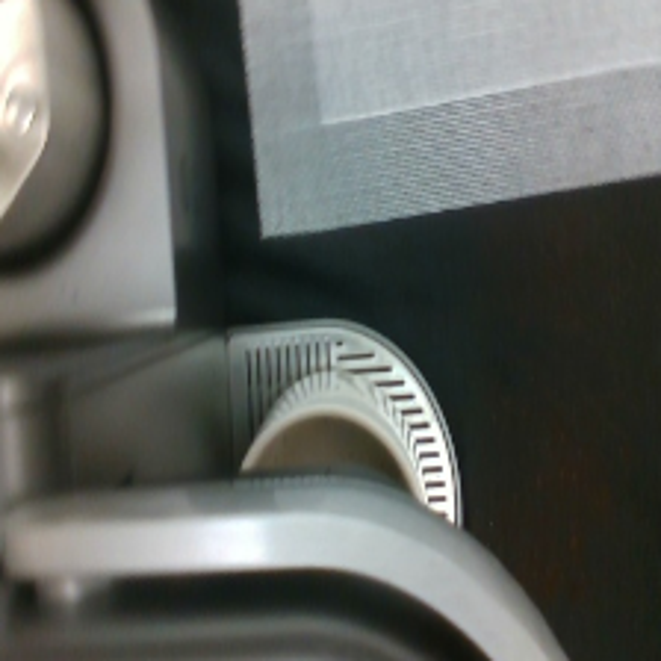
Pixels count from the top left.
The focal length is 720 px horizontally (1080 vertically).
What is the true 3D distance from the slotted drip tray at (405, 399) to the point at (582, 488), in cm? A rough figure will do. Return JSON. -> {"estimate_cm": 11}
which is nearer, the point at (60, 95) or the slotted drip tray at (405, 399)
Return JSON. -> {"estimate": "point at (60, 95)"}
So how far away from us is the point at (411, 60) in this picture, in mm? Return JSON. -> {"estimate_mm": 427}
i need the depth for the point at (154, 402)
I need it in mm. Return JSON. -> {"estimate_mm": 269}
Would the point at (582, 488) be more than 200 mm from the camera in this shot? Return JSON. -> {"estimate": true}
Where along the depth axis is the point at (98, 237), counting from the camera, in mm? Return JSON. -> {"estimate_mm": 294}
